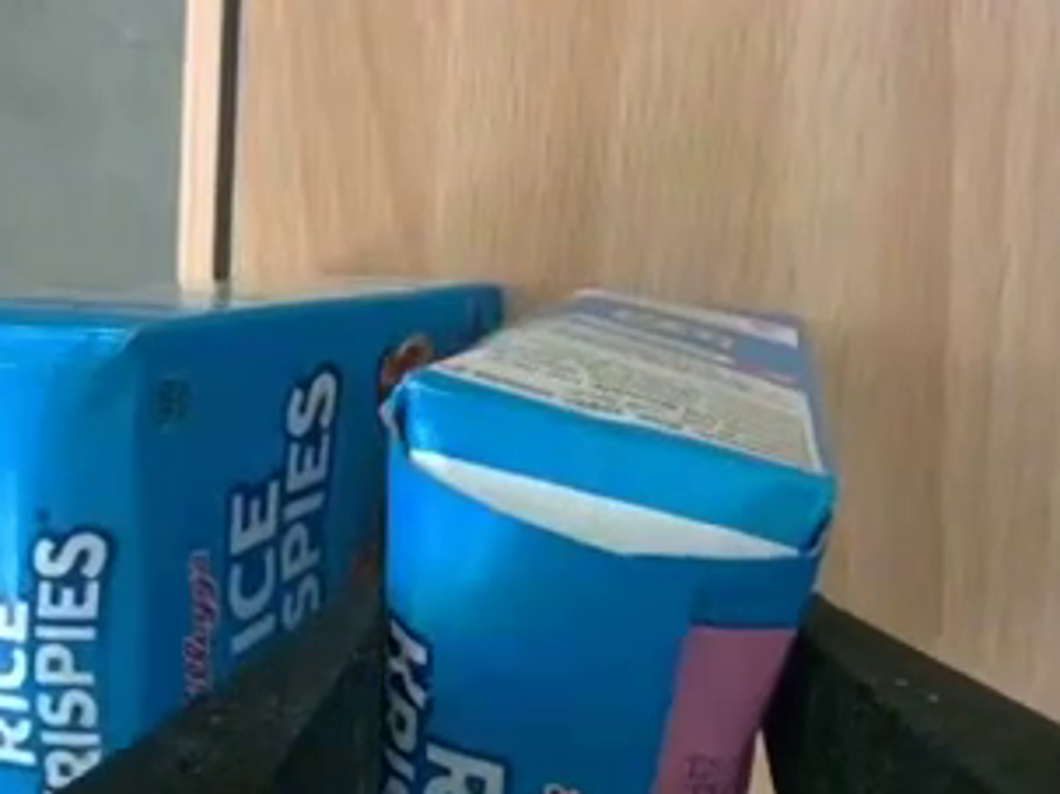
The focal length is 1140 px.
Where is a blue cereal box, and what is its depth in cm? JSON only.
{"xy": [568, 676], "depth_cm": 9.1}
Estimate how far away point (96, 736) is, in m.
0.12
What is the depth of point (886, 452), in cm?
20.4
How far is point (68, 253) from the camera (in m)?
1.27
